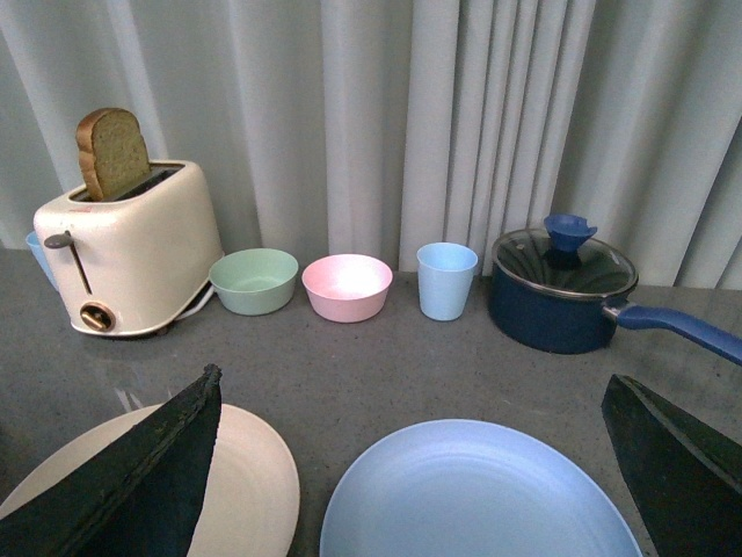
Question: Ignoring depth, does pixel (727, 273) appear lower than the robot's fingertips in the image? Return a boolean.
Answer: False.

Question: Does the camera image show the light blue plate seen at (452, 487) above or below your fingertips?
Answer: Below.

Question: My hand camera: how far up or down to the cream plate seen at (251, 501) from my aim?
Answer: 266 millimetres down.

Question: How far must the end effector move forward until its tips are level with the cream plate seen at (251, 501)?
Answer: 155 millimetres.

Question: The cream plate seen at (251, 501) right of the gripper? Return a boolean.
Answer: False

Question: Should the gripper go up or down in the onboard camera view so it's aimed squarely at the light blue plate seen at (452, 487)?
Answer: Down.

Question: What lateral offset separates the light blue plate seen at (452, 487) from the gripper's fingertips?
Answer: 60 millimetres to the right.

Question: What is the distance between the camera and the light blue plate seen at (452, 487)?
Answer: 384 millimetres.

